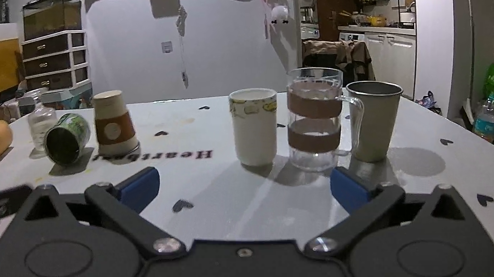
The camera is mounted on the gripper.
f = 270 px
At full length, the white cup at 253,126 measures close to 11.0 cm.
The white cup at 253,126 is roughly 5.7 cm across.
Taking depth into account, the metal cup at 373,121 and the white cup at 253,126 are 15.6 cm apart.
